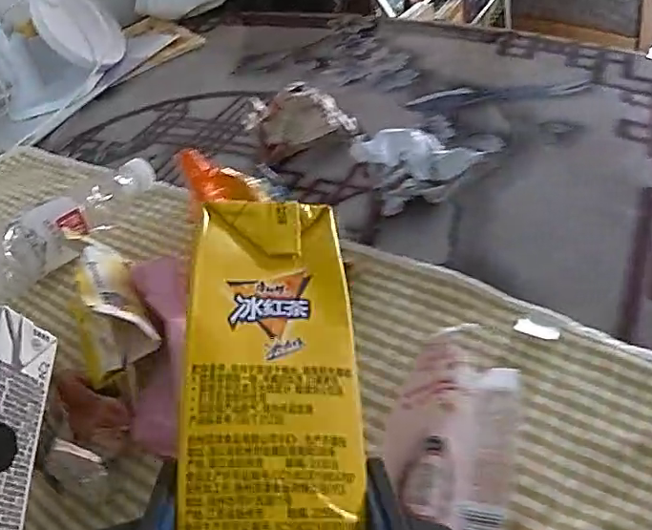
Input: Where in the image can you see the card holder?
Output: not in frame
